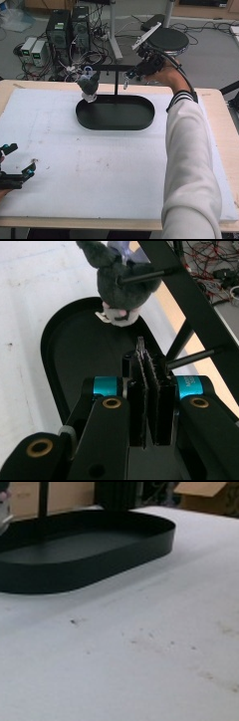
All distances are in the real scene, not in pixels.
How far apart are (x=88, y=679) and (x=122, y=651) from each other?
0.133ft

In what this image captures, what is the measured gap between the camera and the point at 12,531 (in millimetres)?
425

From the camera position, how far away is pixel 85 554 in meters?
0.437

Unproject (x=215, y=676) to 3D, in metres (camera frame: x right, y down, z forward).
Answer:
(0.057, 0.046, 0.236)

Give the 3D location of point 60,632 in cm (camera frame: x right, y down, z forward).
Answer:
(-4.4, 2.3, 26.1)

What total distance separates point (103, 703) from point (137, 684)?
2.9 cm

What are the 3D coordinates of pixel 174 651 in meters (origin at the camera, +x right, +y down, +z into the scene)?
(0.036, 0.034, 0.256)

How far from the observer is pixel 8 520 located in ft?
1.198

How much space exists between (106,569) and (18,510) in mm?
2723

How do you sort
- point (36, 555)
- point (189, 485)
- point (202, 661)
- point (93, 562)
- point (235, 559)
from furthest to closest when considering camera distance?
1. point (189, 485)
2. point (235, 559)
3. point (36, 555)
4. point (93, 562)
5. point (202, 661)

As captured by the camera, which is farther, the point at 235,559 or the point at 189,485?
the point at 189,485

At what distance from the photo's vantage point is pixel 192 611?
319 mm

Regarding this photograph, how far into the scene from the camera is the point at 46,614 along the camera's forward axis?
0.935 ft

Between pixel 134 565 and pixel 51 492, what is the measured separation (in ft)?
9.555

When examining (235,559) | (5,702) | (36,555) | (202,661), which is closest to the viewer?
(5,702)

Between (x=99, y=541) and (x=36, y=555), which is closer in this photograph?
(x=36, y=555)

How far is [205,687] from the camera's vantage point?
0.735 feet

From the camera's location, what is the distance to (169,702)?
0.679 feet

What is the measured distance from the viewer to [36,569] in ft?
1.005

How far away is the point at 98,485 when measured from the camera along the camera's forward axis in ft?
11.177

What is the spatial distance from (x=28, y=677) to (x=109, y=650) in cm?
6.4

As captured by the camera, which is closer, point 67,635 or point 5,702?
point 5,702

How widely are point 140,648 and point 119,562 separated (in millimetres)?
143
